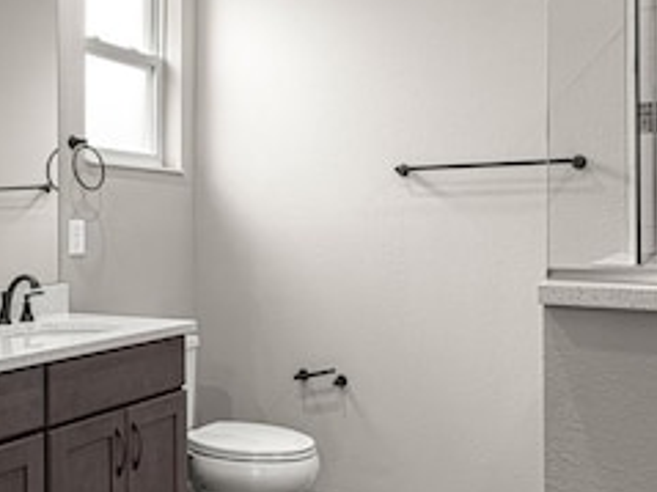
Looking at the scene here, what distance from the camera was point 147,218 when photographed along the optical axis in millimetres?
3185

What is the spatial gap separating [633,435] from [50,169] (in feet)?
6.58

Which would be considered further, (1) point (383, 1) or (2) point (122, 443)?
(1) point (383, 1)

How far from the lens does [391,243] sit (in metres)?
3.16

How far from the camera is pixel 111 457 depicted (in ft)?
7.13

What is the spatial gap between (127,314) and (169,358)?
689mm

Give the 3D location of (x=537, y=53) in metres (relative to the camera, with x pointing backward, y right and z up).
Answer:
(-2.90, 0.68, 0.65)

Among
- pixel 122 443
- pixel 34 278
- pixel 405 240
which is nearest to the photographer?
pixel 122 443

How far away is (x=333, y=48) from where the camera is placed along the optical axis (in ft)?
10.6

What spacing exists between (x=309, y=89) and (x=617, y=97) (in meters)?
1.75

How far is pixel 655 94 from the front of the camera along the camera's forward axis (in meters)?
1.62

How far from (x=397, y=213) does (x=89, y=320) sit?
119 centimetres

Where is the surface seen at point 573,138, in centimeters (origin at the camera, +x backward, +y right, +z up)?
(-160, 43, 20)

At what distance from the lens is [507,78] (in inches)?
117

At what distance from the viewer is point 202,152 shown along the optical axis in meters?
3.48

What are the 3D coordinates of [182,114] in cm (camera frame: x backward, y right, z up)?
(-338, -61, 55)

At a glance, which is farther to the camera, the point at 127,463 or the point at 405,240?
the point at 405,240

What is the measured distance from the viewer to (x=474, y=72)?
9.88 ft

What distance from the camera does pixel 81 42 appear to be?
2.82m

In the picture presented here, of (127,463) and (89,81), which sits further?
(89,81)

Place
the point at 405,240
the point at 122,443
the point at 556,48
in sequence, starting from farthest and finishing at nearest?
the point at 405,240 → the point at 122,443 → the point at 556,48

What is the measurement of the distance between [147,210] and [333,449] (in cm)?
116

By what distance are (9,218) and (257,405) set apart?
134 cm
